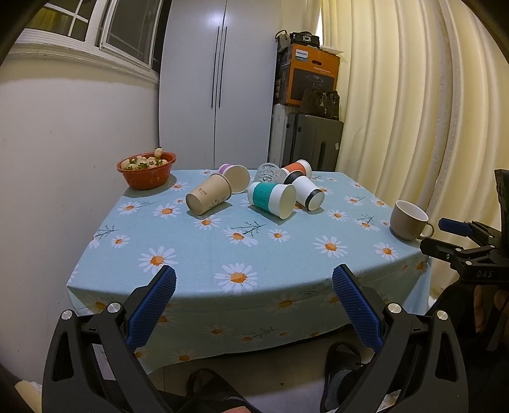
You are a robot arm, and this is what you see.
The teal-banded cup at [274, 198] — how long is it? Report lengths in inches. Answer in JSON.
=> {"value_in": 4.1}
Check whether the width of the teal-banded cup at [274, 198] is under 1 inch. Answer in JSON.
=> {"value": false}
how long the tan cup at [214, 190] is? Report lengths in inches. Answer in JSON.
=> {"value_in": 4.1}
